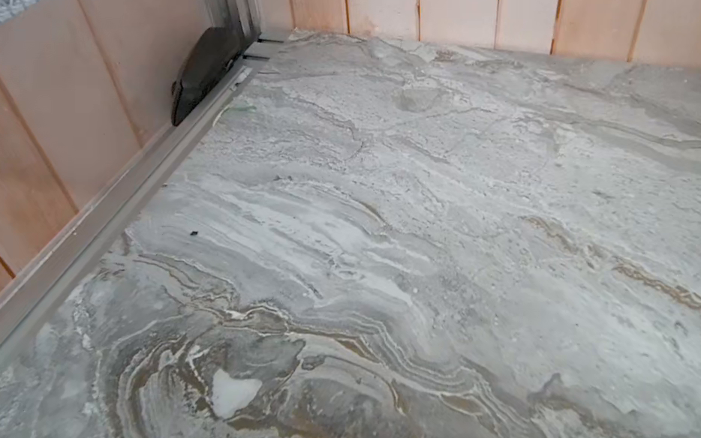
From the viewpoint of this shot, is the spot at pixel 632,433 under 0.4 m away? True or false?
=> true
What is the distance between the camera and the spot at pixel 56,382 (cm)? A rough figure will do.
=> The spot at pixel 56,382 sits about 24 cm away.
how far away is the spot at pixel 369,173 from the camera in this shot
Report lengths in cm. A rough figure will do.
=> Roughly 31 cm from the viewpoint.
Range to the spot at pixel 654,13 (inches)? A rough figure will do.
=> Its depth is about 14 in.
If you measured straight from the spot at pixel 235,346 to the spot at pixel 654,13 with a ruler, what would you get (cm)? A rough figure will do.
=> About 37 cm, straight-line.
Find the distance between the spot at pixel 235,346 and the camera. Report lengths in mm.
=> It's roughly 236 mm from the lens.
